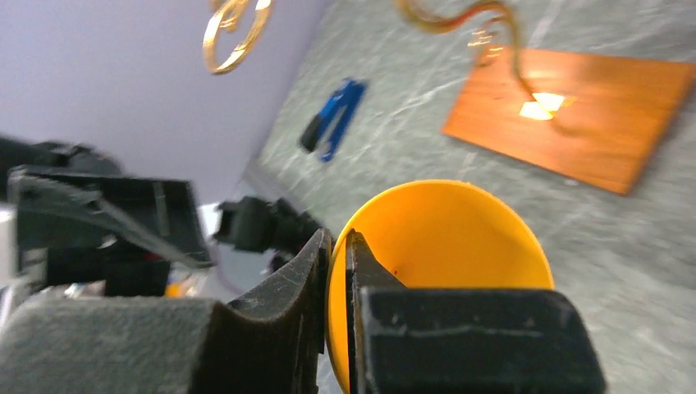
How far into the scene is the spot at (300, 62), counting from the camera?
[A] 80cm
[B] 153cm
A

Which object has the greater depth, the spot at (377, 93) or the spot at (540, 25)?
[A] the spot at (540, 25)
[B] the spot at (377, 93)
B

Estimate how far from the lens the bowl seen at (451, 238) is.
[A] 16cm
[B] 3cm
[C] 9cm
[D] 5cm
A

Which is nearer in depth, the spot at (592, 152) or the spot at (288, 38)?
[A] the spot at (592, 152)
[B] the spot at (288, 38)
A

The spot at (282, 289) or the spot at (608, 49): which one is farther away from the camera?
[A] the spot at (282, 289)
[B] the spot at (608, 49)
B

